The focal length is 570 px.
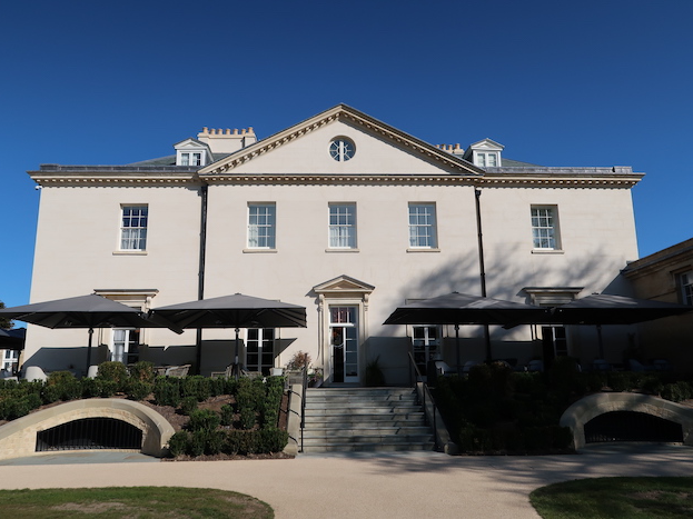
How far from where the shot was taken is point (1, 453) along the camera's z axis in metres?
12.5

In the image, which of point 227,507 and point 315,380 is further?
point 315,380

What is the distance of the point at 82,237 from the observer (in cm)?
1998

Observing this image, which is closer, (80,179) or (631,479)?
(631,479)

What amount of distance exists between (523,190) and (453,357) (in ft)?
22.7

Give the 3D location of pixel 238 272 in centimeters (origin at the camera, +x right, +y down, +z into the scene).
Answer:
(-376, 46, 1965)

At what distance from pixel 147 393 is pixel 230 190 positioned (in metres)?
8.52

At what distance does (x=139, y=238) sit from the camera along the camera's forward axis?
20325 millimetres

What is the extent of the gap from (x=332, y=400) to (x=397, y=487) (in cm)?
664

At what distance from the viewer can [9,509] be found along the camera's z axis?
7.21m

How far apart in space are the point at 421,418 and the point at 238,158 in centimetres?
1141

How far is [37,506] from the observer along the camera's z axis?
24.4 feet

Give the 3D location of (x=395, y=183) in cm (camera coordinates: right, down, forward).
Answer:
(180, -279, 2086)

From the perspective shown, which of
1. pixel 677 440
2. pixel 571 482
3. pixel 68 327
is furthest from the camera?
pixel 68 327

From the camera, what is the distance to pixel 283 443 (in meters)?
12.3

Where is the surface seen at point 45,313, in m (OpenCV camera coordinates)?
(-8.29, 1.50, 15.49)

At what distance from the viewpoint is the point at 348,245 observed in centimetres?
2049

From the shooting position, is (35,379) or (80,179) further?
(80,179)

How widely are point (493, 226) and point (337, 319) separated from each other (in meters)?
6.72

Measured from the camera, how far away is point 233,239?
1998 centimetres

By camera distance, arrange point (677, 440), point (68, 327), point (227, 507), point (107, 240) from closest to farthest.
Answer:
point (227, 507), point (677, 440), point (68, 327), point (107, 240)

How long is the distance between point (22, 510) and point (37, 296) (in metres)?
13.9

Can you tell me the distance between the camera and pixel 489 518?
23.2 ft
